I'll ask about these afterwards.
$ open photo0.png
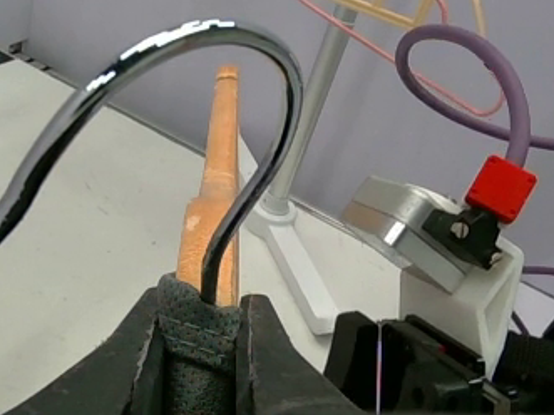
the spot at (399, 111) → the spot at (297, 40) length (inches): 6.0
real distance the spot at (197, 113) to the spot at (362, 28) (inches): 10.1
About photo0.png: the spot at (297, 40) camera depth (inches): 32.2
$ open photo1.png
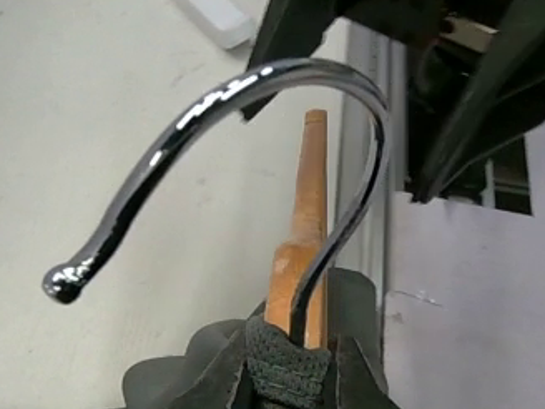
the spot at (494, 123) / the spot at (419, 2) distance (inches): 2.3
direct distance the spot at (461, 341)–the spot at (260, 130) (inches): 9.3
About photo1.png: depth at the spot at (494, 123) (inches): 8.9
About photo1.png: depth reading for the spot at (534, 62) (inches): 8.5
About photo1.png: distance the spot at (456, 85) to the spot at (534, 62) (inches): 2.0
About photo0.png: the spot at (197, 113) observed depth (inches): 35.8
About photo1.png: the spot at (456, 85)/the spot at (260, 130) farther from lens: spot at (260, 130)
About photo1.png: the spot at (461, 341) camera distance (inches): 18.6
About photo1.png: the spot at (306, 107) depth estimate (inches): 22.6
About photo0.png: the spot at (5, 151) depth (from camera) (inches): 28.8
